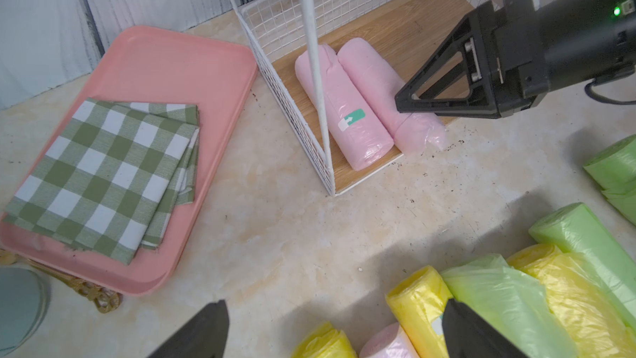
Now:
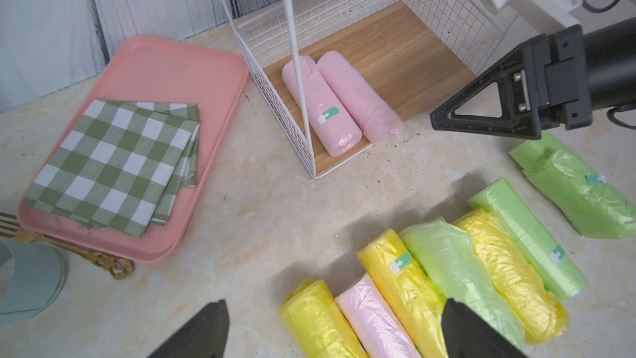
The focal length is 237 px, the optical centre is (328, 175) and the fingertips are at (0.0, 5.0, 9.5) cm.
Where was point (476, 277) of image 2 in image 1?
[556, 350]
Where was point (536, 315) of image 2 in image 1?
out of view
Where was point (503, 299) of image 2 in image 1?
out of view
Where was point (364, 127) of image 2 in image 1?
[396, 134]
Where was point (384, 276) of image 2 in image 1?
[425, 336]
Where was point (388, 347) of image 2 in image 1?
out of view
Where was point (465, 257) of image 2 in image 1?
[539, 319]
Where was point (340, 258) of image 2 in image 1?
[364, 298]
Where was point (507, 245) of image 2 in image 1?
[596, 301]
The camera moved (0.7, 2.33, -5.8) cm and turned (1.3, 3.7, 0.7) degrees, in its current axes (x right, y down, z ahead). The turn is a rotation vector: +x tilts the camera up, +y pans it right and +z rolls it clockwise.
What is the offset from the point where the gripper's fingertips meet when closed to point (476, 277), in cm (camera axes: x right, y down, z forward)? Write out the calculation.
Same point in image 1: (556, 350)
Lens distortion: small
Without the rotation = (556, 350) rotated by (-1.3, -3.7, -0.7) degrees = (534, 345)
Shift in y = 345 - 277 = 68 px
Pixels from centre = 345 - 175 = 170 px
Depth = (focal length * move down - pixels from centre * move ahead) / shift = (237 * 2.33 - 170 * (-5.8)) / 68 = (552.21 - (-986)) / 68 = 1538.21 / 68 = 22.6 cm
Right of the camera ≈ 14.0 cm
Down from the camera ≈ 9.0 cm
From the fingertips = (right, down, depth) - fingertips = (14.0, 9.0, 22.6) - (0.0, 5.0, 9.5) = (14.0, 4.0, 13.1) cm
Is that point where the fingertips would close? no
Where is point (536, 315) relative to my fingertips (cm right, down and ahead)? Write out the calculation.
Same point in image 1: out of view, so can't triangulate
Depth ≈ 23.2 cm
Right of the camera ≈ 20.4 cm
Down from the camera ≈ 12.7 cm
From the fingertips = (right, down, depth) - fingertips = (20.4, 12.7, 23.2) - (0.0, 5.0, 9.5) = (20.4, 7.7, 13.7) cm
Is that point where the fingertips would close? no
